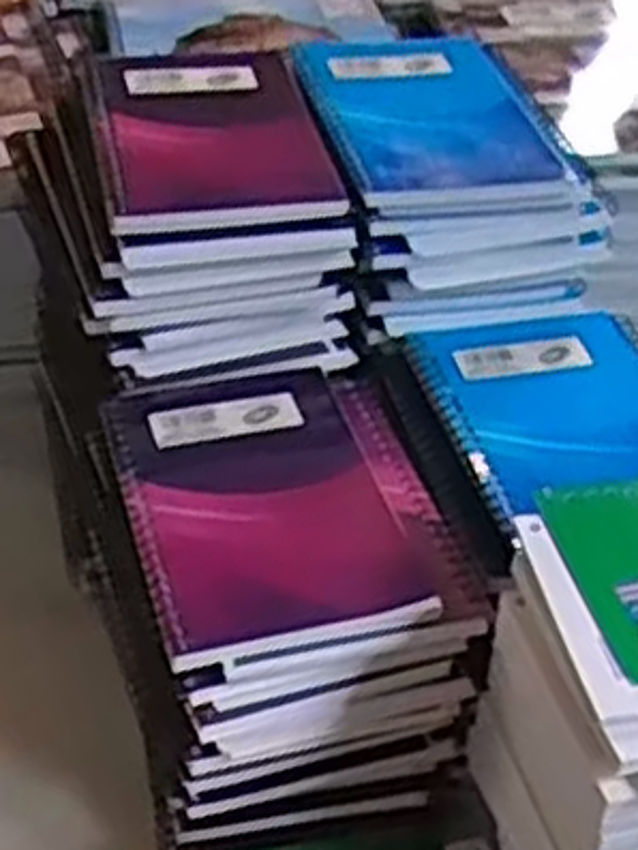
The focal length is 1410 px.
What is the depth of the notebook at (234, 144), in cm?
52.2
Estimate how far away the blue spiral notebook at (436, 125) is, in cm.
55.3
